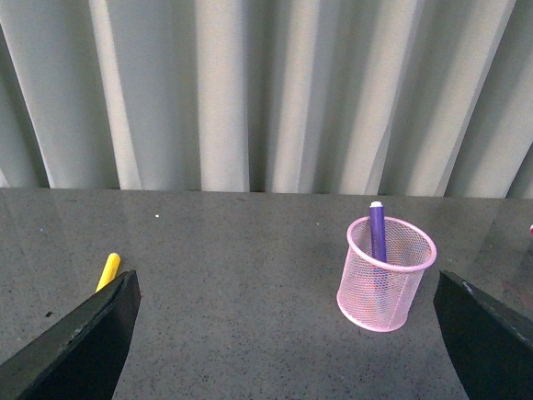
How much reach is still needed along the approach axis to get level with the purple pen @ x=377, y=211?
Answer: 26.6 cm
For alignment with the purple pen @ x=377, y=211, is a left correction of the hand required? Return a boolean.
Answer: False
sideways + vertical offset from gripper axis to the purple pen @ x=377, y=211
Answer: Right: 13.0 cm and down: 13.3 cm
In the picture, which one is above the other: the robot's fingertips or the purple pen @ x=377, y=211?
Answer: The purple pen @ x=377, y=211
